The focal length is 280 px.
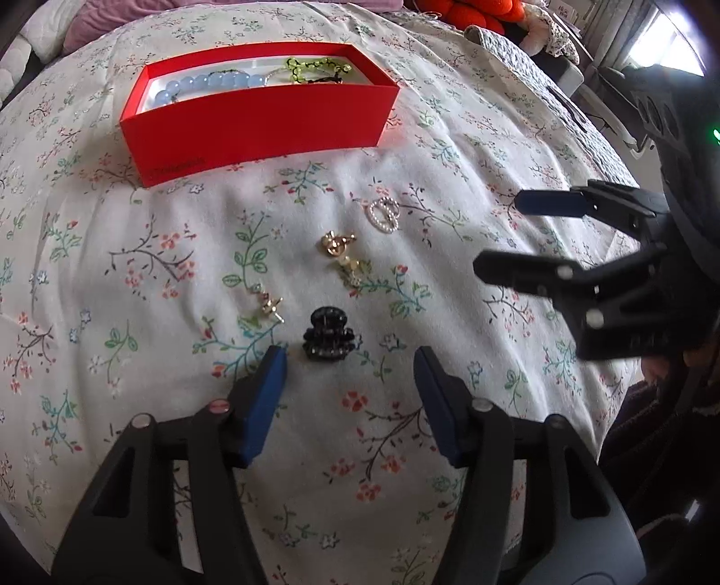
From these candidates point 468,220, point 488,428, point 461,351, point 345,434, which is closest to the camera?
point 488,428

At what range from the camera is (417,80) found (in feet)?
0.90

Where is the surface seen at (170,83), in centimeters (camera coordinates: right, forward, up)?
(-13.3, 13.3, 14.9)

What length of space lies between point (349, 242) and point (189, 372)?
0.350ft

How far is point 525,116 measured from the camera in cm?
30.0

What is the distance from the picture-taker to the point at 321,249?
0.486ft

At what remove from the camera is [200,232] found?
0.438 ft

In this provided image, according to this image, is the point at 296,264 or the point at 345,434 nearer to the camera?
the point at 345,434

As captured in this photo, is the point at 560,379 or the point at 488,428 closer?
the point at 488,428

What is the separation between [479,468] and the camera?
0.162ft

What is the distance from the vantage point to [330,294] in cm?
14.1

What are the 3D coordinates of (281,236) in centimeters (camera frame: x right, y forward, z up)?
(-3.6, 14.5, 2.6)

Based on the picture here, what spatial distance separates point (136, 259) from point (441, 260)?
0.570 feet

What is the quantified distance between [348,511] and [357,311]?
0.10 meters

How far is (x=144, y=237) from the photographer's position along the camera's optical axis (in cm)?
12.2

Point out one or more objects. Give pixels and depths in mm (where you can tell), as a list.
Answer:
- red box (252, 121): 138 mm
- pearl brooch (384, 215): 167 mm
- blue bead bracelet (211, 87)

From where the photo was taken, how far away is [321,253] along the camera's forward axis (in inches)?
5.81

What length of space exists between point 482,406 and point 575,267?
0.230 feet
